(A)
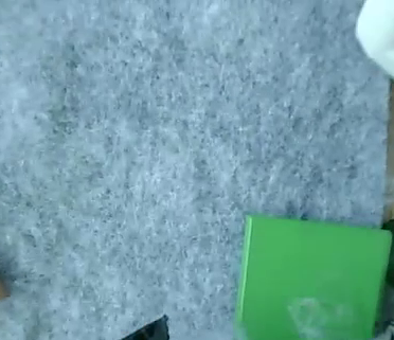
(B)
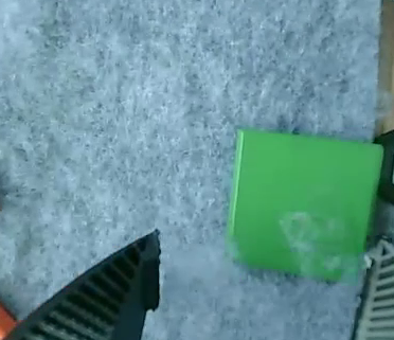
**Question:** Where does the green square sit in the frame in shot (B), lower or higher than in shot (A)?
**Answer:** Higher.

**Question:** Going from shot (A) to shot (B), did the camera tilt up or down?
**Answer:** Down.

